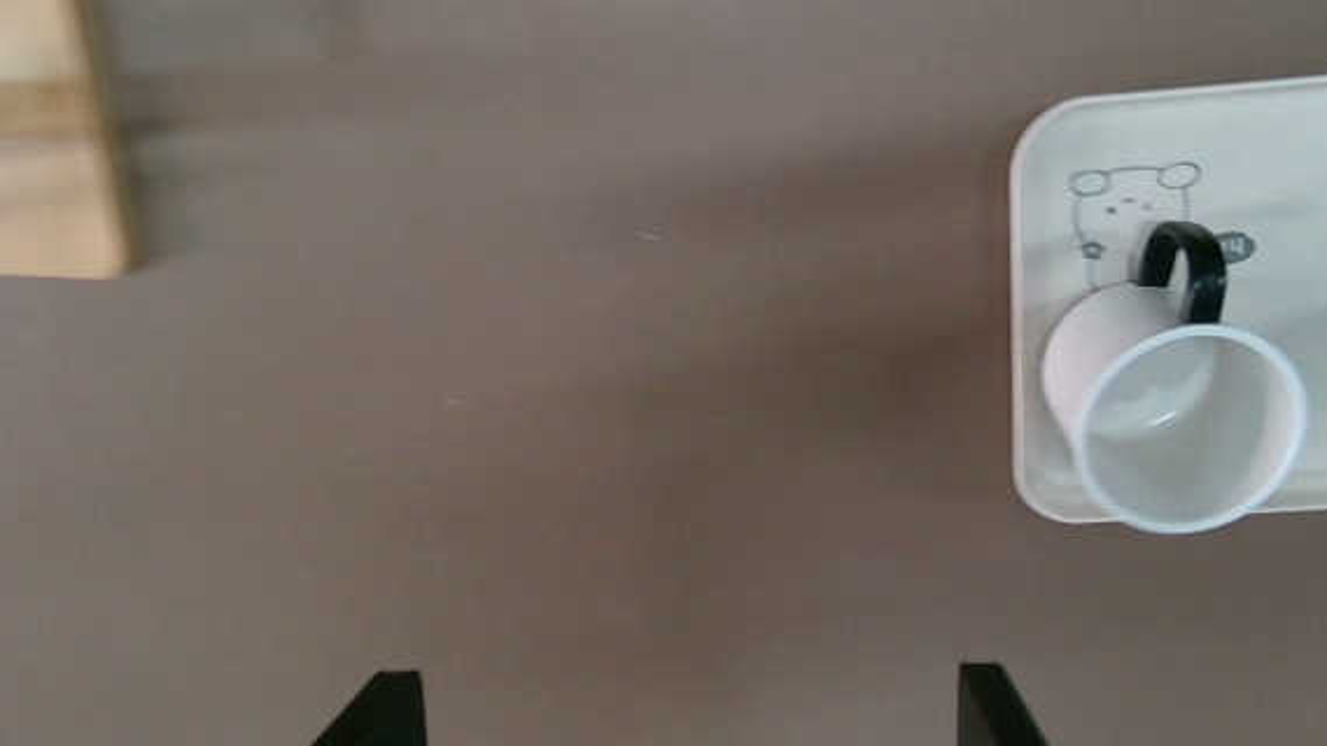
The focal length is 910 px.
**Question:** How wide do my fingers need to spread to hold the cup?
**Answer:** 3.5 inches

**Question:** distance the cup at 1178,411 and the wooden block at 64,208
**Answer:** 22.7 inches

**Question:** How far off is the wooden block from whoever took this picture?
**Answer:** 17.8 inches

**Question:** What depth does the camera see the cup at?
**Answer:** 18.2 inches

